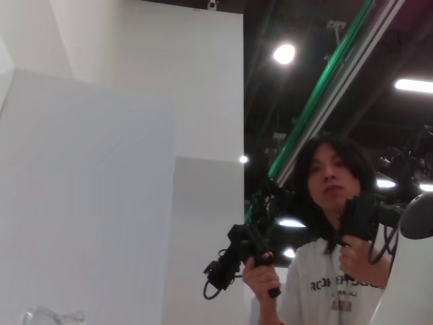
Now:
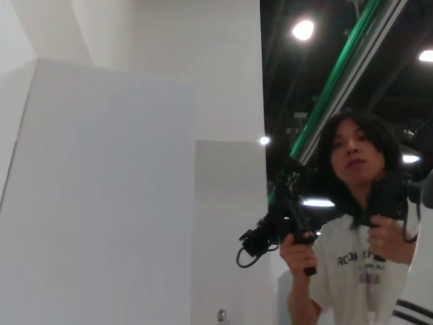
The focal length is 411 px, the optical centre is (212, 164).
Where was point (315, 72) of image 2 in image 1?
[295, 94]
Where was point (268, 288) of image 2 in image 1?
[242, 311]
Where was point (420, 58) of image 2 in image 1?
[396, 86]
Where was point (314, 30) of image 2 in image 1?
[295, 54]
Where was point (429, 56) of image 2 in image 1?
[405, 84]
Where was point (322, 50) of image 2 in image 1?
[302, 74]
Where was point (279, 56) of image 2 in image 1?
[260, 78]
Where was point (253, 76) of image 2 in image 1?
[234, 96]
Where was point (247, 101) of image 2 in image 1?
[228, 121]
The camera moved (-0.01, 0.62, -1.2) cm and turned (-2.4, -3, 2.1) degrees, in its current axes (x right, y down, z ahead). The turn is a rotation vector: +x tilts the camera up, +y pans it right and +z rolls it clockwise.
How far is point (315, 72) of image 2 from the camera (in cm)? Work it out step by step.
Same point in image 1: (295, 94)
Lens distortion: small
Without the rotation = (295, 94) rotated by (2.4, 3, -2.1) degrees = (315, 72)
Disparity in x = 315 − 315 = 0 px, too small to triangulate
Estimated depth ≈ 383.1 cm
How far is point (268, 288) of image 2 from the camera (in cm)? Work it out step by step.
Same point in image 1: (242, 311)
Lens distortion: small
Without the rotation = (242, 311) rotated by (2.4, 3, -2.1) degrees = (268, 291)
Disparity in y = 291 − 288 = 3 px, too small to triangulate
Estimated depth ≈ 163.2 cm
